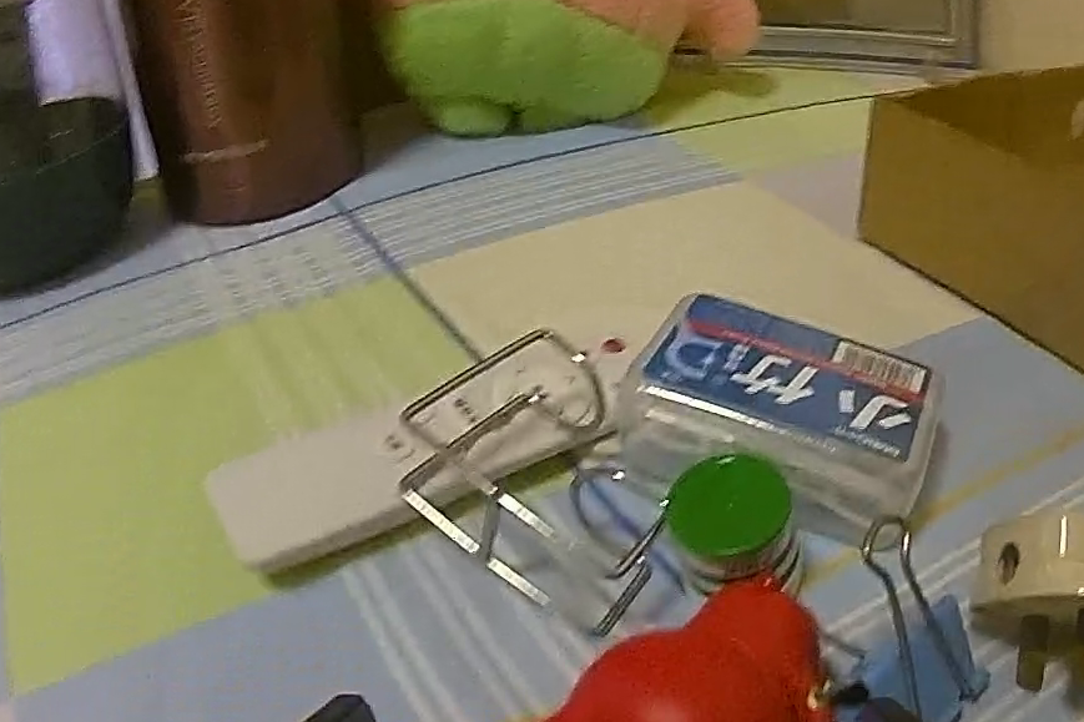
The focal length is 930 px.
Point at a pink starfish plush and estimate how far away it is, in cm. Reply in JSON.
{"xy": [537, 4], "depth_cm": 40.3}
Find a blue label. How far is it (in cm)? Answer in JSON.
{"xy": [739, 358], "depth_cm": 25.5}
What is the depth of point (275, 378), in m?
0.311
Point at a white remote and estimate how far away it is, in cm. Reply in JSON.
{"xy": [316, 494], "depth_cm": 24.3}
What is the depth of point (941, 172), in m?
0.324
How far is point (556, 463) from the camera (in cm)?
27.7
